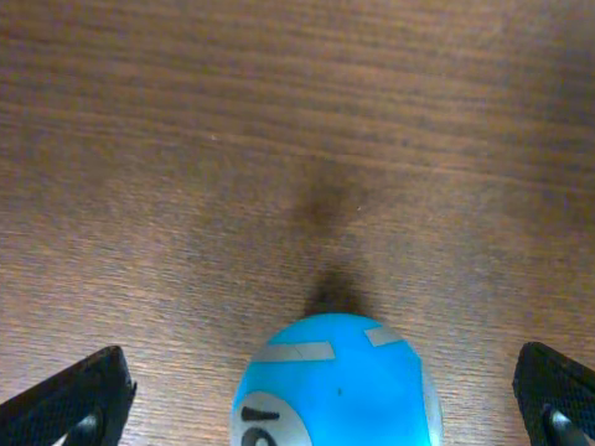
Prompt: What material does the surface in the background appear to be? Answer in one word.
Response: Wood

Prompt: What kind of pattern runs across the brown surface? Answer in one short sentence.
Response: It has streaky lines of wood grain running across it.

Prompt: Quick one: depth of the surface at [387, 84]?
Response: 147 mm

Prompt: the depth at the surface at [393, 202]?
Response: 148 mm

Prompt: Is the surface at [122, 314] more in the foreground than the point at pixel [339, 384]? Reply YES or NO.
Response: NO

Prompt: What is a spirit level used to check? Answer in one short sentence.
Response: A spirit level is used to check whether a surface is horizontal or vertical.

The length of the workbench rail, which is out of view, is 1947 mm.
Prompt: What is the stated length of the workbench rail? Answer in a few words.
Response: 1947 mm

Prompt: Depth estimate for the surface at [454, 144], please.
Response: 145 mm

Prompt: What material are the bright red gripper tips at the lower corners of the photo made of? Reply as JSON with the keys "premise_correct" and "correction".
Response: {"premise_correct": false, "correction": "The gripper tips at the lower corners are black, not bright red."}

